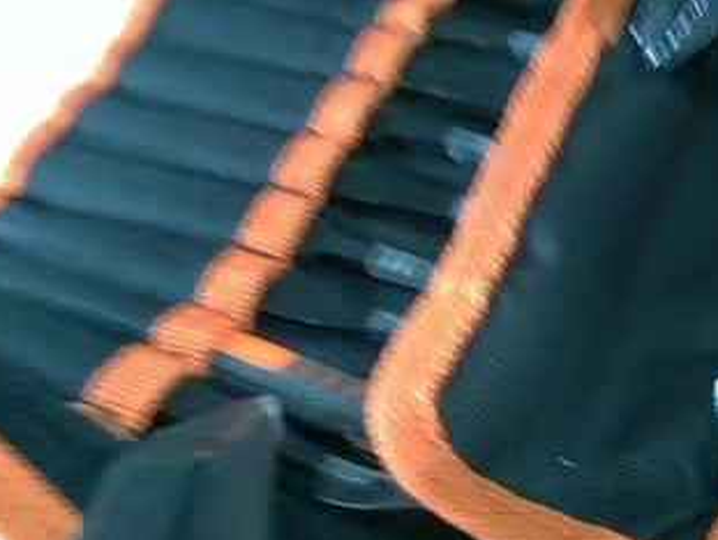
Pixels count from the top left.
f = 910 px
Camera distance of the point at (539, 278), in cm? 14.1 centimeters
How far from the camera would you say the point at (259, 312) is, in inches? 6.0 inches
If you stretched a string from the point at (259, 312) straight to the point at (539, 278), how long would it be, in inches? 1.8 inches
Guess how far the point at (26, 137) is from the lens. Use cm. 19.1 centimeters
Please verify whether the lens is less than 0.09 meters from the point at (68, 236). no
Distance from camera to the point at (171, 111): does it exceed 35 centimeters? no
